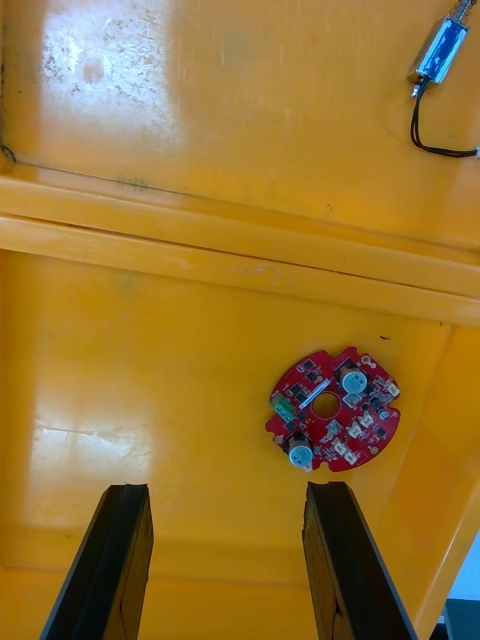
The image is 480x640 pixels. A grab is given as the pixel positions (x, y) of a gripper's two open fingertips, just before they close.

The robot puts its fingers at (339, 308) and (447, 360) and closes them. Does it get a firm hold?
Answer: No

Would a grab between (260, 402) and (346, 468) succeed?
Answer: Yes

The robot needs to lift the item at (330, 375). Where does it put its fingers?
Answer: [[308, 354], [411, 407]]

